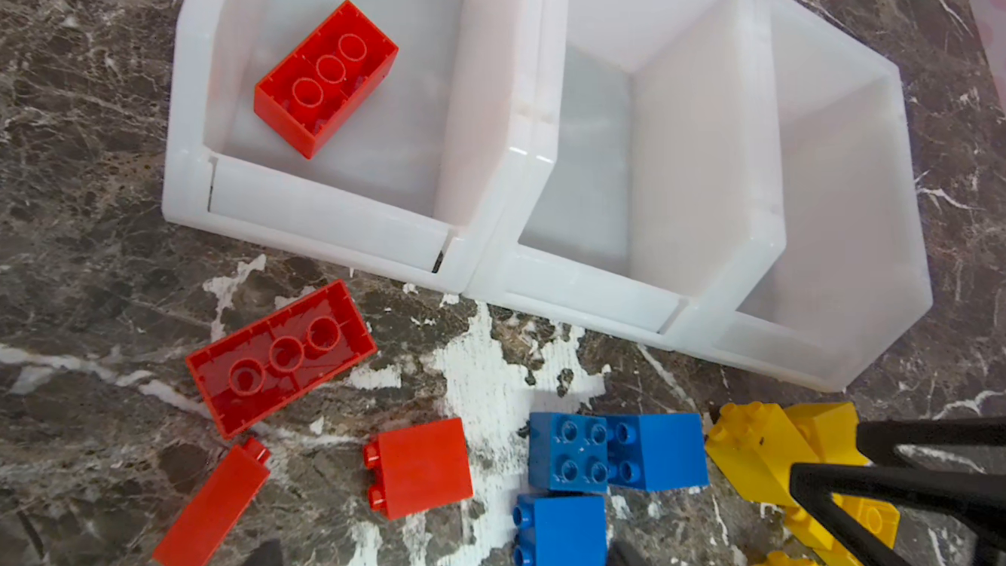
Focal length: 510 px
(1) how wide the red lego at column 417, row 459 is? (in cm)
Solution: 4.0
(2) Work out how far the red lego at column 417, row 459 is from the small red square plastic brick at column 331, row 72. (in cm)
Solution: 16.5
(3) Give me the range from the camera to the red lego at column 417, row 459. (in cm)
Solution: 21.2
